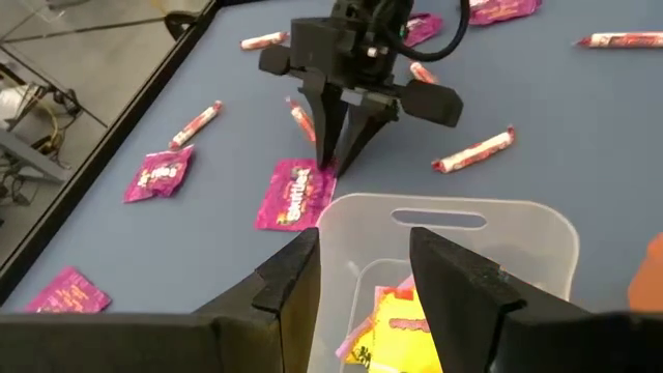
Q: Quick sanity check: the surface at column 271, row 260 more than 4 cm out from the camera? Format: JSON
A: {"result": true}
Q: Is the surface at column 47, row 226 at less than 100 cm from the camera? Format: JSON
A: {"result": true}
Q: What's the camera's distance to the surface at column 406, row 264? (in centimetres) No need to be exact. Format: JSON
A: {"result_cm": 26}
Q: What distance is the surface at column 141, row 295 from the camera at? (in centimetres) No need to be exact. Format: JSON
A: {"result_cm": 32}
Q: How far off is the surface at column 24, row 222 from the surface at column 452, row 292? (in centimetres) No need to be exact. Format: JSON
A: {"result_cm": 251}
Q: Report the point-to-point distance between the surface at column 406, row 264 and the surface at column 47, row 226. (in centimetres) No need to be exact. Format: JSON
A: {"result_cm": 42}
Q: Report the depth value at the surface at column 174, row 80. (in centimetres) No need to be exact. Format: JSON
A: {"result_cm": 53}
Q: between the surface at column 452, row 292 and the surface at column 24, row 222 which is further from camera
Format: JSON
A: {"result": "surface at column 24, row 222"}
